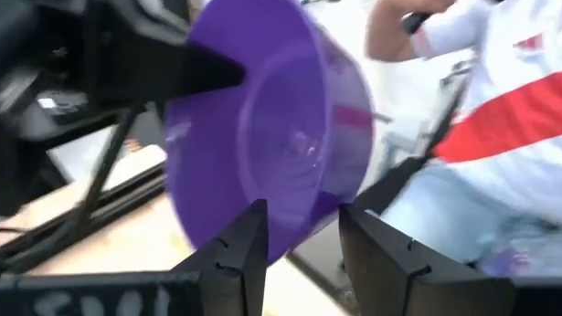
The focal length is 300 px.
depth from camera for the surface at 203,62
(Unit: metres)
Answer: about 0.154 metres
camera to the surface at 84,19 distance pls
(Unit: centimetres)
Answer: about 11.8 centimetres
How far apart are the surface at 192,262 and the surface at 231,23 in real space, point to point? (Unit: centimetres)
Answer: about 12.8 centimetres
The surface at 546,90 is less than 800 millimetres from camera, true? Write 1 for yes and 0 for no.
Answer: 1
